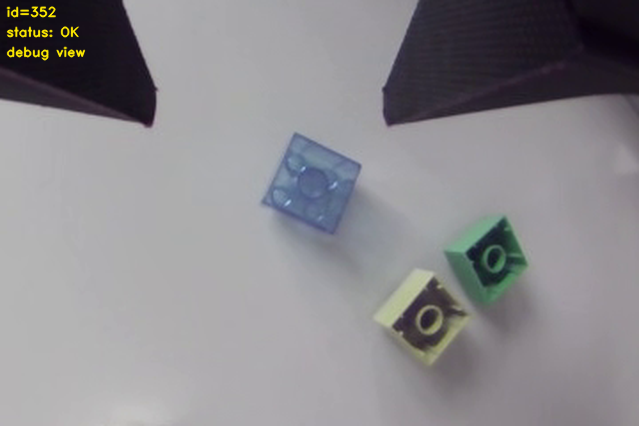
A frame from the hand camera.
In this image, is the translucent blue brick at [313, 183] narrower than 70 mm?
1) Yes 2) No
1)
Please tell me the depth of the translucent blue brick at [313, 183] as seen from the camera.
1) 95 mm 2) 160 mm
2)
